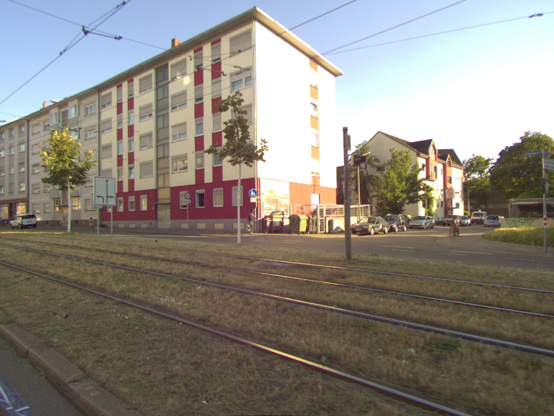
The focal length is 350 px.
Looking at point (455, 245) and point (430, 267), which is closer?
point (430, 267)

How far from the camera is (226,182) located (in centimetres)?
2721

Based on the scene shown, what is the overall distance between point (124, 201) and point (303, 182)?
62.8 feet

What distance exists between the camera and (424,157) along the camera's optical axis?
54.7 m

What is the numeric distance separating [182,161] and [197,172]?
260cm

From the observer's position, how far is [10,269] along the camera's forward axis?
798 cm

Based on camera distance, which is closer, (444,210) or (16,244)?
(16,244)

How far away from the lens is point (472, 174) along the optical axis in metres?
80.7

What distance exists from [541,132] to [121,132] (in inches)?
1957

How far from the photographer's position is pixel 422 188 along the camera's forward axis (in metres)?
45.1

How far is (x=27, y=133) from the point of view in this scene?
49.7 meters

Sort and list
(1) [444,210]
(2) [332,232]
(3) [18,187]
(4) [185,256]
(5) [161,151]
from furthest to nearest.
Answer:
1. (1) [444,210]
2. (3) [18,187]
3. (5) [161,151]
4. (2) [332,232]
5. (4) [185,256]

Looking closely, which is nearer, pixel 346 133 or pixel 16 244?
pixel 346 133

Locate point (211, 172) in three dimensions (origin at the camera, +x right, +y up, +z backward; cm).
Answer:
(-539, 281, -2821)

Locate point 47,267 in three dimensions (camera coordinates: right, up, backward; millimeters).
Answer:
(-5499, -1373, -8149)

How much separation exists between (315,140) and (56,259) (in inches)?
1048

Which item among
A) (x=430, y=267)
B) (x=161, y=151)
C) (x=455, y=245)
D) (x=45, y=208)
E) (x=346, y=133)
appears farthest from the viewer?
(x=45, y=208)

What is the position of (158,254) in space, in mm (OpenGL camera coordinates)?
(-3591, -1375, -10395)

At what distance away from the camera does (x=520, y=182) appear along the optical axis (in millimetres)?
44692

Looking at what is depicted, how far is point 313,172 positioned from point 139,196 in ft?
57.0

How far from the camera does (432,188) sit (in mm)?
54233

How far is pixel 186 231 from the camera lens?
28.3 meters

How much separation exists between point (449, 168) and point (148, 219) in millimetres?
52174
